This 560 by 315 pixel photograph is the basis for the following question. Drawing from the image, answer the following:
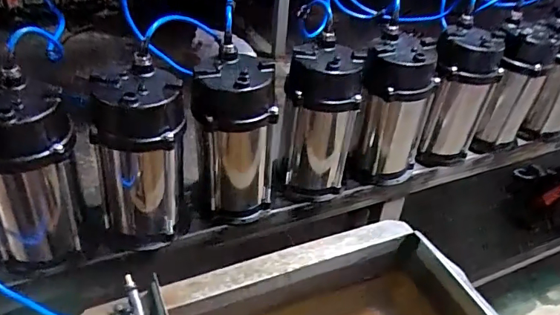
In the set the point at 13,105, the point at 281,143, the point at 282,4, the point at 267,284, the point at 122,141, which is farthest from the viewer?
the point at 282,4

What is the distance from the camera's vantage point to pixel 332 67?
2.247 feet

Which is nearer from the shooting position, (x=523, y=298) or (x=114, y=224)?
(x=114, y=224)

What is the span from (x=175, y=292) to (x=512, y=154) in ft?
2.48

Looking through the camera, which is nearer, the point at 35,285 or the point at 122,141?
the point at 122,141

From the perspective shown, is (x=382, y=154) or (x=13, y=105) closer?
(x=13, y=105)

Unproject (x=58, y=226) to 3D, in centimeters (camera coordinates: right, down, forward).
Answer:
(-30.8, 9.6, 64.9)

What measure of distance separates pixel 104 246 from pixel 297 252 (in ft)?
0.96

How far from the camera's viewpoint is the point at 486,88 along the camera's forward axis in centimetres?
82.4

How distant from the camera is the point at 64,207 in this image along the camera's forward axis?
63.2cm

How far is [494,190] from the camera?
1979 mm

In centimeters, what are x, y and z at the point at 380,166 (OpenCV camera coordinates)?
(18.7, 1.7, 86.8)

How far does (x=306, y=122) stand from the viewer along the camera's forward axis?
0.74 metres

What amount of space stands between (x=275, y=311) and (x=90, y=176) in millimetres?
402

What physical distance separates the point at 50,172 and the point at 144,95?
0.15 metres

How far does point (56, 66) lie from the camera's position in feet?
2.24

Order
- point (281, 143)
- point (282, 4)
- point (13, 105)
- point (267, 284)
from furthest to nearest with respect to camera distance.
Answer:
point (282, 4) > point (281, 143) > point (267, 284) > point (13, 105)

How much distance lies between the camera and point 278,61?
1268 millimetres

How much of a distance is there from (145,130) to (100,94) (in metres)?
0.07

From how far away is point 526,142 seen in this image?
1000 mm

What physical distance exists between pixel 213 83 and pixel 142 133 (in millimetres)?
117

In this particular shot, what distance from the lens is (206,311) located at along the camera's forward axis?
66.5 cm

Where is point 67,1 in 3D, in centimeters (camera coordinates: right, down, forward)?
(-63.4, -46.6, 139.4)
